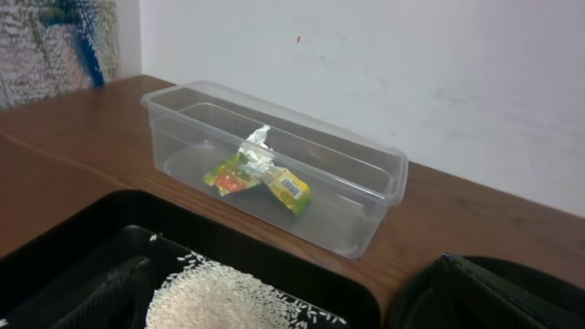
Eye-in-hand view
Q: In order to align with the shallow black tray at [131, 214], should the arm translate left or right? Answer in a sentence.
A: Relative to the gripper, the shallow black tray at [131, 214] is on the left.
Q: how much further does the gripper need to advance to be level with the shallow black tray at [131, 214]
Give it in centimeters. Answer in a sentence.
A: The along-axis distance from the fingertips to the shallow black tray at [131, 214] works out to 17.5 cm.
